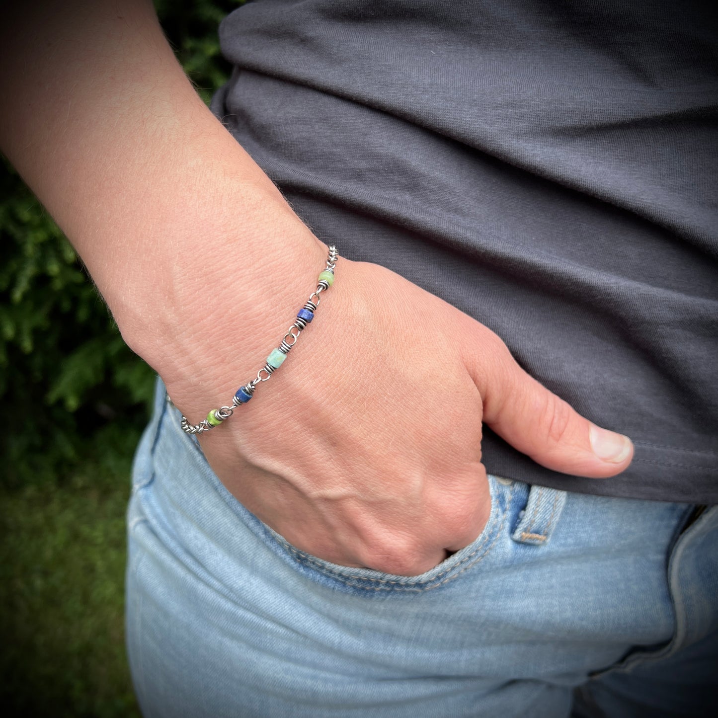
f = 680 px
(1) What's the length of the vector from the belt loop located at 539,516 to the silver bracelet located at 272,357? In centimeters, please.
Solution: Around 9.6 centimetres
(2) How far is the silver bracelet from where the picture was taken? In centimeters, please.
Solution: Around 18.2 centimetres
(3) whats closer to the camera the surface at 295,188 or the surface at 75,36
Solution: The surface at 75,36
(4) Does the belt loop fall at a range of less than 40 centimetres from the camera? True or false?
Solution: True
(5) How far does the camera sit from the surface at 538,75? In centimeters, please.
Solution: Around 19.4 centimetres
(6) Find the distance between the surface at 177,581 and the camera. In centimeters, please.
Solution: Around 22.2 centimetres
